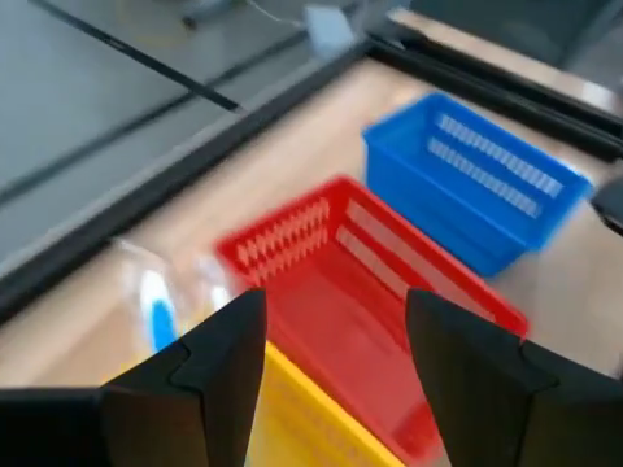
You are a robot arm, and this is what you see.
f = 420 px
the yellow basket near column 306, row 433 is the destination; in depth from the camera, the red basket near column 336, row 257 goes closer
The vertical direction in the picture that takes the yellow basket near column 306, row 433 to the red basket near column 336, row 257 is up.
